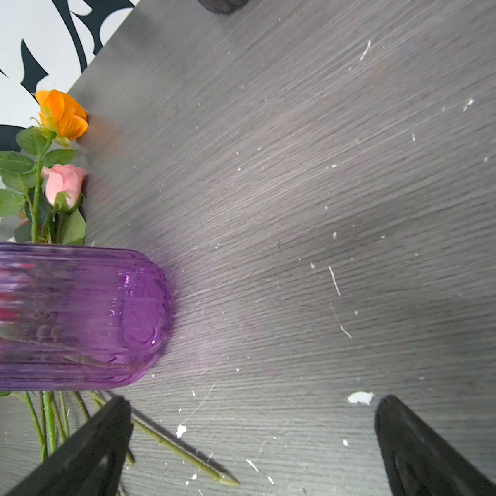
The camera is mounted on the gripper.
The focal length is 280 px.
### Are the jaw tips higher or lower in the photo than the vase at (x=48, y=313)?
lower

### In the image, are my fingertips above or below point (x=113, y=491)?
above

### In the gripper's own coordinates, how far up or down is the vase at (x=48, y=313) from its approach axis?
down by 0.025 m

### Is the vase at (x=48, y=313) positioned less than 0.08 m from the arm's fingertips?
no

